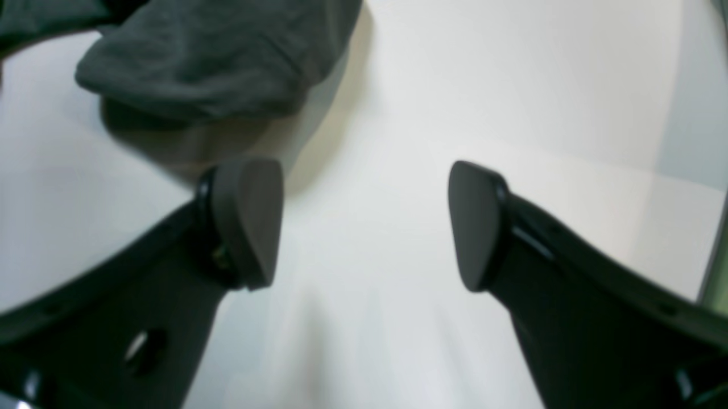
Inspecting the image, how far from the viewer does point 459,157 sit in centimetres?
21.2

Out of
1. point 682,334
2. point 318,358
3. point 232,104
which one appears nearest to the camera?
point 682,334

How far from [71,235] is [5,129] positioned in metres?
0.061

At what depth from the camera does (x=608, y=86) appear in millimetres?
253

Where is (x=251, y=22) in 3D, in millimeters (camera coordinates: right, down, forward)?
(-45, -73, 124)

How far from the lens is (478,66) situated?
0.222 meters

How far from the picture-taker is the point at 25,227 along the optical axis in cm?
14.9

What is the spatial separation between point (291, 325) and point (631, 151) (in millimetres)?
294

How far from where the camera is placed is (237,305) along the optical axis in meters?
0.170

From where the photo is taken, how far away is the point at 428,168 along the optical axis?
20.5 centimetres

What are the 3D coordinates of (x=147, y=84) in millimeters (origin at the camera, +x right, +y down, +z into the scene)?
(-89, -50, 127)

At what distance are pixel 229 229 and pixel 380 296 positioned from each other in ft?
0.438

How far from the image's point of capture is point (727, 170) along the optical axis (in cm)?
28.3

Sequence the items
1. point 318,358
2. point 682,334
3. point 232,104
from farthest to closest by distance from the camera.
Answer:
1. point 318,358
2. point 232,104
3. point 682,334

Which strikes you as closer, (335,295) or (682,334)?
(682,334)

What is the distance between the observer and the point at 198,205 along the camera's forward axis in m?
0.072

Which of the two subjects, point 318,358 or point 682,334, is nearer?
point 682,334

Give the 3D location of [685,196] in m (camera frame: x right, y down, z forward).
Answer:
(0.277, -0.007, 0.265)

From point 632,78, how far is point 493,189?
0.947ft

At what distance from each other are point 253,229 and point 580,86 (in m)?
0.277

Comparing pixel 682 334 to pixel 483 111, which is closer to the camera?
pixel 682 334

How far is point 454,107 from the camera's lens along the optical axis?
0.214 m

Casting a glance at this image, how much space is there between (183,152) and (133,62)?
52 millimetres
